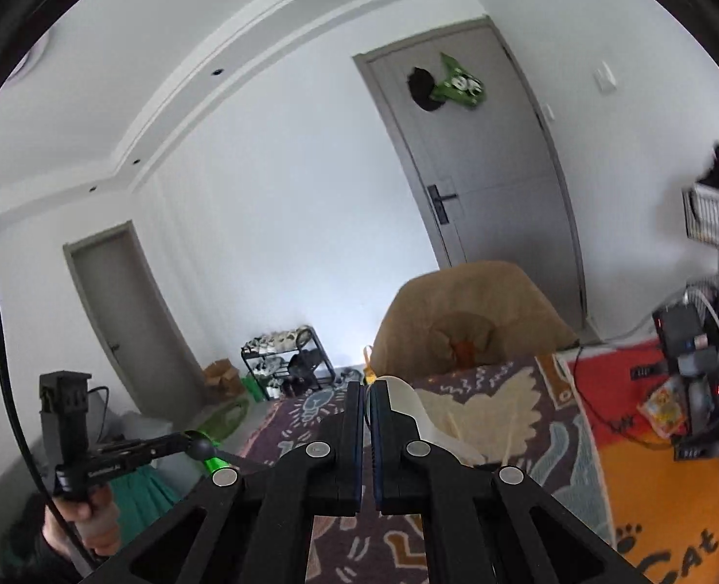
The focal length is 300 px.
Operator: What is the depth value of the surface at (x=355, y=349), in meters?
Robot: Close to 2.194 meters.
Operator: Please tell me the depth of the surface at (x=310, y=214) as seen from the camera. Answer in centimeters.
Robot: That's 190.9 centimeters.
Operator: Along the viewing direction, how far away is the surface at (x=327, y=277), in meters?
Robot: 2.043 meters.
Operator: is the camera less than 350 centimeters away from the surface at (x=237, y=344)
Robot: Yes
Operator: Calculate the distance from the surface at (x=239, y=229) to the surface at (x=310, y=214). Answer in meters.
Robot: 0.633 meters or so.
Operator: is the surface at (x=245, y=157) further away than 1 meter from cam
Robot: Yes
